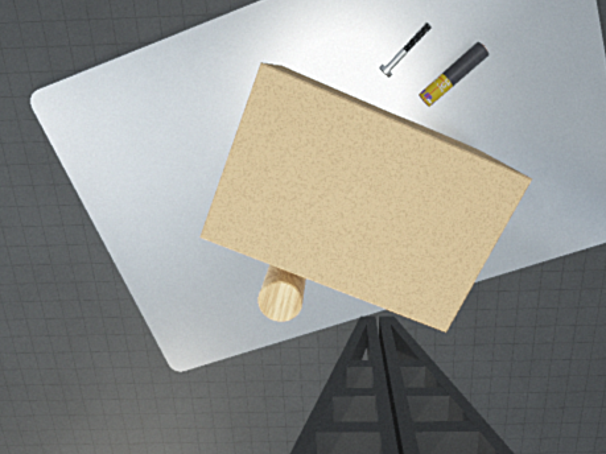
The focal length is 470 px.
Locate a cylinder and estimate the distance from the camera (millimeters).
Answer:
[281,294], 261 millimeters

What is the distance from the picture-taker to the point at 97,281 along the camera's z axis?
339mm

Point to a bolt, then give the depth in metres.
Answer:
(404, 50), 0.267 metres

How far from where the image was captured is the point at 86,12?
0.928 feet

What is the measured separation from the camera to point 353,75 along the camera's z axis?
0.280 m

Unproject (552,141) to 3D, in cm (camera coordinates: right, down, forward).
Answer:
(15.5, -5.3, 28.4)

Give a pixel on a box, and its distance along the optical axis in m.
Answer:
(359, 198), 0.216 m

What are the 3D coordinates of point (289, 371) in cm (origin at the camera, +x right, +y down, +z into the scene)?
(-0.9, 10.8, 35.2)

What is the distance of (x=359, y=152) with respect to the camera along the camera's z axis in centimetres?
20.9

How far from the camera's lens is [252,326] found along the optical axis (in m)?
0.339

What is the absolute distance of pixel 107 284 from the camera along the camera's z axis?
339 millimetres

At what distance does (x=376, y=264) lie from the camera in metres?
0.225

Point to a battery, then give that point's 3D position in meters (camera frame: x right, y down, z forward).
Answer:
(454, 74), at (0.088, -0.088, 0.266)

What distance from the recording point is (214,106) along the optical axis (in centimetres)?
29.2
